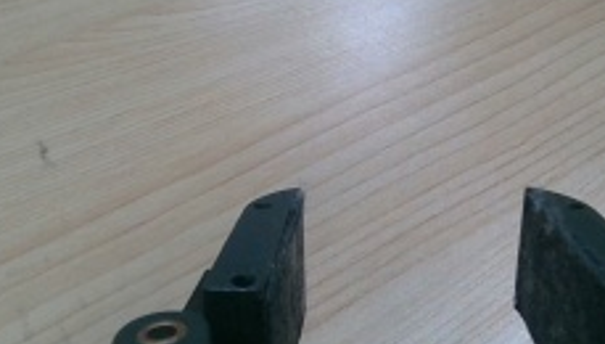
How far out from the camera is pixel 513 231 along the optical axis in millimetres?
177

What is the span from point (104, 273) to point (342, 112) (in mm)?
101

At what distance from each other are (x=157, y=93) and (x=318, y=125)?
6.7 centimetres

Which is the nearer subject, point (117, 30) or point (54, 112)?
point (54, 112)

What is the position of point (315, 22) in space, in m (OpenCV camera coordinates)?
(0.007, -0.066, 0.261)

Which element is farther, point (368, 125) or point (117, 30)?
point (117, 30)

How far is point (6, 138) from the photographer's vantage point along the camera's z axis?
0.732 ft

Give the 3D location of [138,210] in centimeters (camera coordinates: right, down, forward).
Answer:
(-5.4, 1.3, 19.5)

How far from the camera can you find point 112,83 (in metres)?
0.241

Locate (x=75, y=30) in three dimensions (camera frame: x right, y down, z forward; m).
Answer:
(-0.100, -0.062, 0.268)

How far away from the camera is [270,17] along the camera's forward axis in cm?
26.6

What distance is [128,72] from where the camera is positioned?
0.245 metres

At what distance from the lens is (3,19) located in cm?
27.8

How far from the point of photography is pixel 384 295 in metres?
0.166

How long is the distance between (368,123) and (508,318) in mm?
90

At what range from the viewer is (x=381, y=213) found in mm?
186

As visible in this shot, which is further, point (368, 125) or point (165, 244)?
point (368, 125)

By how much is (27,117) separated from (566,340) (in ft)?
0.696

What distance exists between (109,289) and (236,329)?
11.3cm

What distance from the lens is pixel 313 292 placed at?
16.9 cm

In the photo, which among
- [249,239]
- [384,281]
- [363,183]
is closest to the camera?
[249,239]

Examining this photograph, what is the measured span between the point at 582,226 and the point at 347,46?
17.6 cm

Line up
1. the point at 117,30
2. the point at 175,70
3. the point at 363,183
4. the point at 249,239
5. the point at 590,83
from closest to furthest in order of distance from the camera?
the point at 249,239 < the point at 363,183 < the point at 590,83 < the point at 175,70 < the point at 117,30
